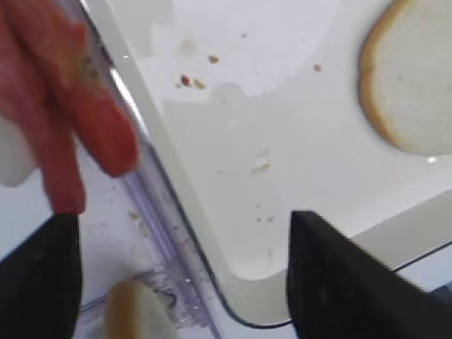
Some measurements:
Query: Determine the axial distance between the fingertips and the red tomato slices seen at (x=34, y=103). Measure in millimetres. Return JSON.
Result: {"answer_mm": 53}
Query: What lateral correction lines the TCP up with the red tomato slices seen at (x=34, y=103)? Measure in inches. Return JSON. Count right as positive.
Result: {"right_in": -1.9}
